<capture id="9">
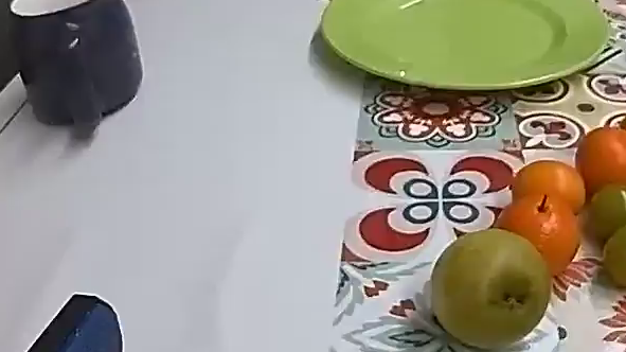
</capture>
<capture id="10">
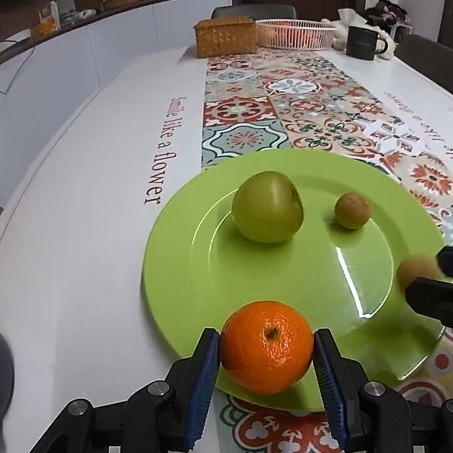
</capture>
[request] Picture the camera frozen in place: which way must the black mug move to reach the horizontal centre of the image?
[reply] Left.
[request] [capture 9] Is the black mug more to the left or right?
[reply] Left.
